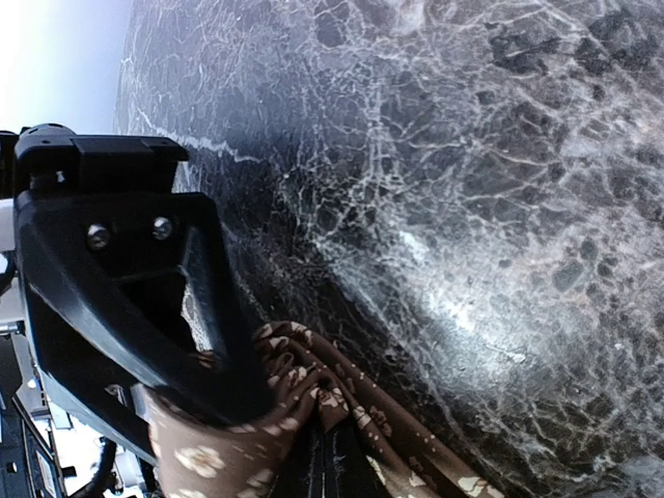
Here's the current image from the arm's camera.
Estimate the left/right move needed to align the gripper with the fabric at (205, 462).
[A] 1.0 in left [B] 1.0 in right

[A] 1.0 in left

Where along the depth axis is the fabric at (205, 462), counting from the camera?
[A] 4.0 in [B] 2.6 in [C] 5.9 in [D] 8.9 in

[B] 2.6 in

